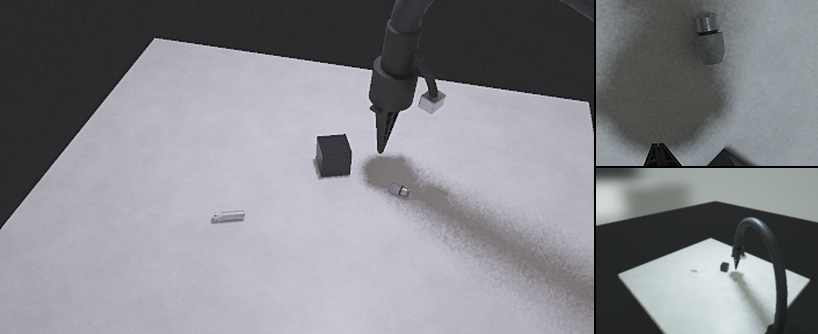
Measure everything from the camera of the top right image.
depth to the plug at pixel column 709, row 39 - 0.146 metres
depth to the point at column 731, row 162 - 0.169 metres
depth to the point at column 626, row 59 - 0.154 metres
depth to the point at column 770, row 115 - 0.195 metres
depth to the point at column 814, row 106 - 0.208 metres
